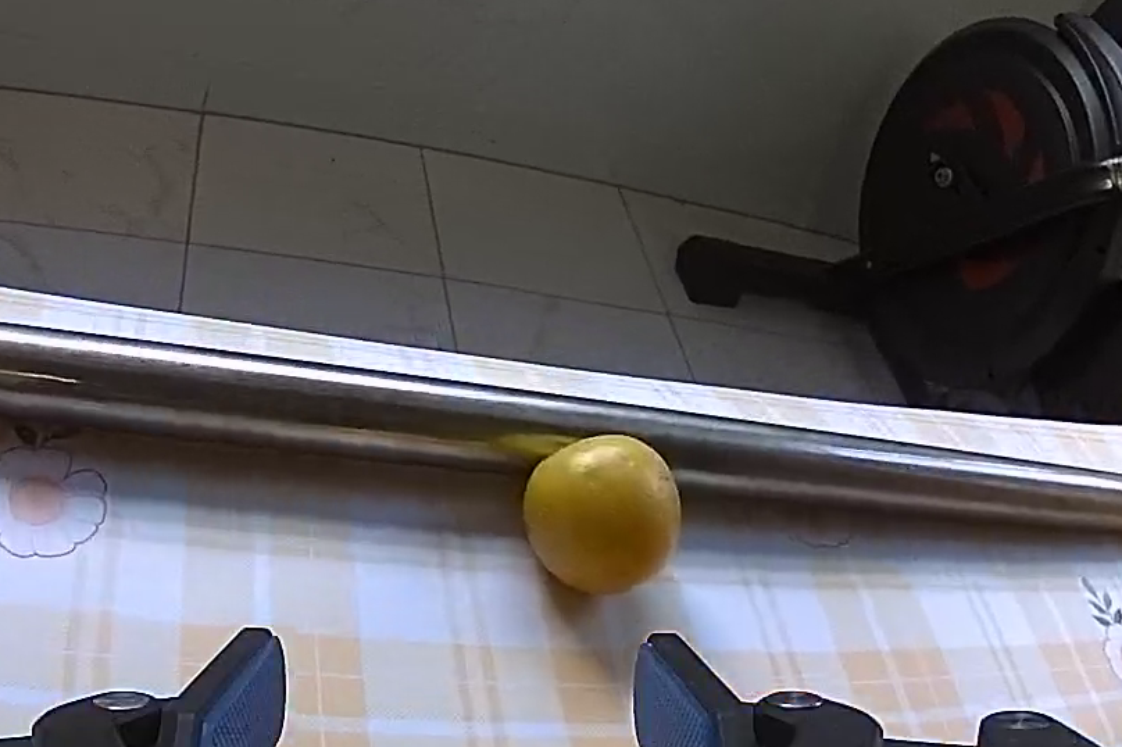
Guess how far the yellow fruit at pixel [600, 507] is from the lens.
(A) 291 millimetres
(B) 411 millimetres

A

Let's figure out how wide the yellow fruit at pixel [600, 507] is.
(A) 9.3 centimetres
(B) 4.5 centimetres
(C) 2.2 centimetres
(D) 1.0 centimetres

B

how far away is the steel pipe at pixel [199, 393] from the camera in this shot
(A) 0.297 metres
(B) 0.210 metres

A

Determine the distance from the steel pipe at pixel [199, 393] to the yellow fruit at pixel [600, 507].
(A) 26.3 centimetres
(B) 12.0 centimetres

B

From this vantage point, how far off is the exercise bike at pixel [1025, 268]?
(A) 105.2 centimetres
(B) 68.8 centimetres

A

